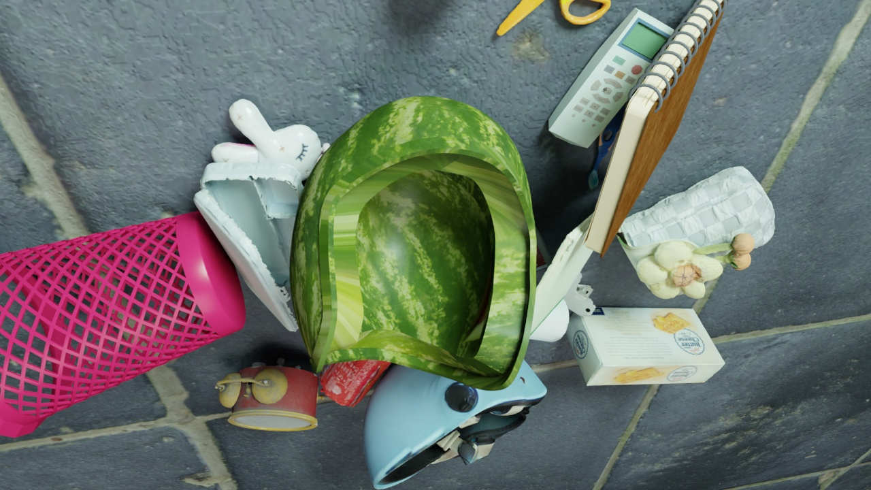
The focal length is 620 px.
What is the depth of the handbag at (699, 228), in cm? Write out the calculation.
Endpoints: (636, 271), (772, 202)
True size ≈ 18.0 cm
Apparent size = √((772 − 636)² + (271 − 202)²) = 153 px
Distance = focal length × true size ÷ apparent size = 620 × 18.0 ÷ 153 = 72.9 cm
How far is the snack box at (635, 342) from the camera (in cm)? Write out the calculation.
Endpoints: (572, 349), (715, 345)
True size ≈ 21.2 cm
Apparent size = √((715 − 572)² + (349 − 345)²) = 143 px
Distance = focal length × true size ÷ apparent size = 620 × 21.2 ÷ 143 = 91.9 cm
